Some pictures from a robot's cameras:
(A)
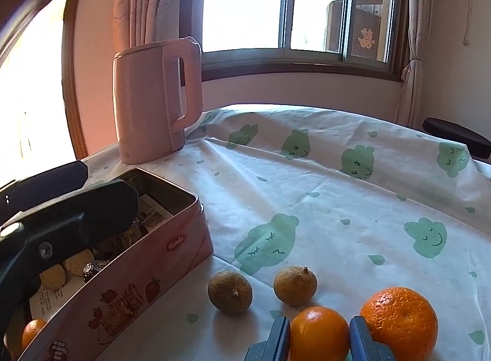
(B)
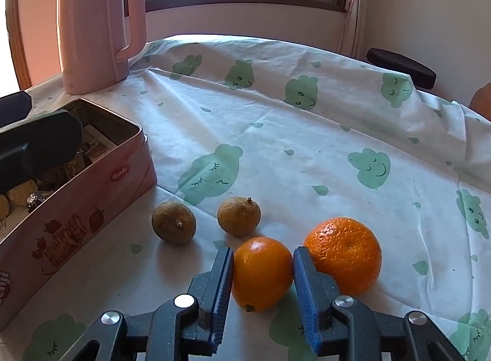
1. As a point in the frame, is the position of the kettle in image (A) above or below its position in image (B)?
below
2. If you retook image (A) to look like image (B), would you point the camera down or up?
down
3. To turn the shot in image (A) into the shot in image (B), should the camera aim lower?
yes
